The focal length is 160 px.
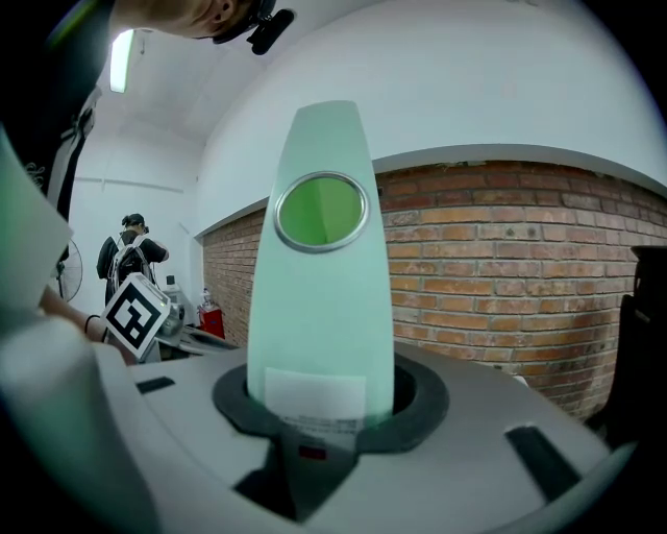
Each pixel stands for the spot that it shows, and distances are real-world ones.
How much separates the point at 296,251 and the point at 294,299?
20 mm

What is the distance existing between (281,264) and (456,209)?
587 millimetres

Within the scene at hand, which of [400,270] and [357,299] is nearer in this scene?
[357,299]

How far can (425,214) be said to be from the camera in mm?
483

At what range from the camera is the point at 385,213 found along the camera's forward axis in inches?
22.19

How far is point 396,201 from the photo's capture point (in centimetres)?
53.6

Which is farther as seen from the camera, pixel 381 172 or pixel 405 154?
pixel 381 172

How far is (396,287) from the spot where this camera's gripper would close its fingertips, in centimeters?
50.2

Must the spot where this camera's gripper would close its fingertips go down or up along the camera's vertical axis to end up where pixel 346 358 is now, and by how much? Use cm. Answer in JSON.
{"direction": "up", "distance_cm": 1.7}

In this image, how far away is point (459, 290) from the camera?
0.427m

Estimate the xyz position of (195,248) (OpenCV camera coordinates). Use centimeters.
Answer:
(-199.4, -19.0, 185.3)

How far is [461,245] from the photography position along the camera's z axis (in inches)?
16.66

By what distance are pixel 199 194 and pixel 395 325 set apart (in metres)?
2.572

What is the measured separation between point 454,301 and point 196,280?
2.770 m

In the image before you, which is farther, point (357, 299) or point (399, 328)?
point (399, 328)

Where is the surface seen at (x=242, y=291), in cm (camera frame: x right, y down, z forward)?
(-74.6, 24.5, 118.3)

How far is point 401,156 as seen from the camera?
40.8 cm

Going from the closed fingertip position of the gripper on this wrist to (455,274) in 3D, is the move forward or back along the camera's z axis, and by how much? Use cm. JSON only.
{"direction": "forward", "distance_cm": 32.7}

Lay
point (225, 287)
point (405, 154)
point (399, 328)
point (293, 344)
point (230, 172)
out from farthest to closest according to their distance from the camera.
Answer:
point (225, 287) → point (230, 172) → point (399, 328) → point (405, 154) → point (293, 344)

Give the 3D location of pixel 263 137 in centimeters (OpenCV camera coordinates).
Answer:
(-43.6, -78.3, 78.5)

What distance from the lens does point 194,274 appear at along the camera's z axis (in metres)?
1.833

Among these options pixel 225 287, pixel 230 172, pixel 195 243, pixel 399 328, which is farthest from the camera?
pixel 195 243

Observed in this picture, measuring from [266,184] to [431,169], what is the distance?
0.763 m

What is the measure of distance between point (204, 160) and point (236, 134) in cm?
120.9

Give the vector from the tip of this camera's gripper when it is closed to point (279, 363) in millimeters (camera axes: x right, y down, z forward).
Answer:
(-13, -14, -53)

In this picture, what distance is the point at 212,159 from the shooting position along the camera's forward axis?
1.419 meters

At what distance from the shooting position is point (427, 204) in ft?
1.565
